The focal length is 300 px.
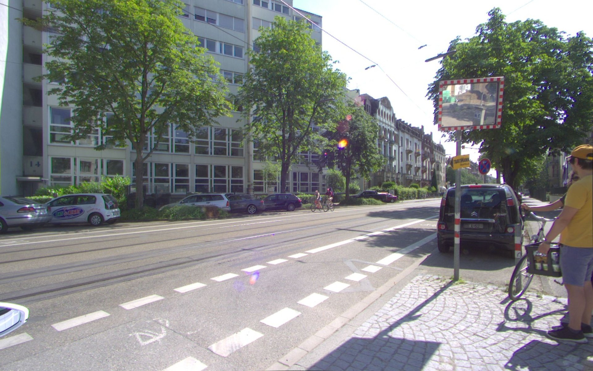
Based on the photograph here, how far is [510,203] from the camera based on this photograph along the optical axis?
21.1ft

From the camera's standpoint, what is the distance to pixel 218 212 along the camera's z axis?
17925mm

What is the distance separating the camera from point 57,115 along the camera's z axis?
81.6 feet

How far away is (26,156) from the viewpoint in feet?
76.7

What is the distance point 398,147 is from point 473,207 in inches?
2690

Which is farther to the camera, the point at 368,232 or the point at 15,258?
the point at 368,232

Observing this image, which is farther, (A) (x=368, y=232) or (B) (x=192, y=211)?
(B) (x=192, y=211)

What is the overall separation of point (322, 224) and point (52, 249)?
30.6ft

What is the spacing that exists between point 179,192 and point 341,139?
18021 mm

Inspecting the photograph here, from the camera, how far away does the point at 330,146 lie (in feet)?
118

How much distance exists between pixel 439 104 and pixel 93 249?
8265 millimetres

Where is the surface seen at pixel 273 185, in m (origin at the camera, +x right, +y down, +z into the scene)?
(-2.99, -0.73, 38.12)

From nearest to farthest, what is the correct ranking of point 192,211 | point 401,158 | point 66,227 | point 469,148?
point 66,227 → point 192,211 → point 469,148 → point 401,158

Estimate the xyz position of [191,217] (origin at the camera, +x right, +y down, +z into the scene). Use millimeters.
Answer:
(-5713, 1398, 16525)

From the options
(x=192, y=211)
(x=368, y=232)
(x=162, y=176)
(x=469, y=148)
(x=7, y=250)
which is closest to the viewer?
(x=7, y=250)

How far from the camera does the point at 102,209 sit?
13.7m

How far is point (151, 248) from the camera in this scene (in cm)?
762

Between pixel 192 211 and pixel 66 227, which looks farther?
pixel 192 211

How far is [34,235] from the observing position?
1062 cm

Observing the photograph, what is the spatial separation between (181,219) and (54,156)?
1526cm

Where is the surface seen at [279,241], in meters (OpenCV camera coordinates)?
(-0.51, 1.41, 8.85)

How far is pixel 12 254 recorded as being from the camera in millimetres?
6882

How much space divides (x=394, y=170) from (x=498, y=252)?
214ft
